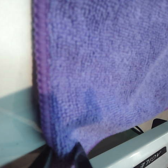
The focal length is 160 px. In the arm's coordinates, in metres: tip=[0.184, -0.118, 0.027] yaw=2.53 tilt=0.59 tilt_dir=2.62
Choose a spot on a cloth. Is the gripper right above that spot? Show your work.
Cloth: at (111, 69)
Spot straight below the gripper: (63, 147)
Gap right in the image: about 0.036 m
Gap up in the image: about 0.041 m
Image right, in the arm's axes = (cos(yaw), sin(yaw)) = (cos(2.53), sin(2.53)) = (-0.819, 0.574)
Image up, in the arm's axes = (-sin(yaw), cos(yaw)) = (-0.574, -0.819)
Move = gap right * image right + gap up * image up = 0.036 * (-0.819, 0.574) + 0.041 * (-0.574, -0.819) = (-0.053, -0.013) m
New position = tip + move = (0.184, -0.118) + (-0.053, -0.013) = (0.131, -0.131) m
Distance to move = sqrt((-0.053)^2 + (-0.013)^2) = 0.055 m
Lined up (within 0.02 m)? 0.055 >= 0.02, so no
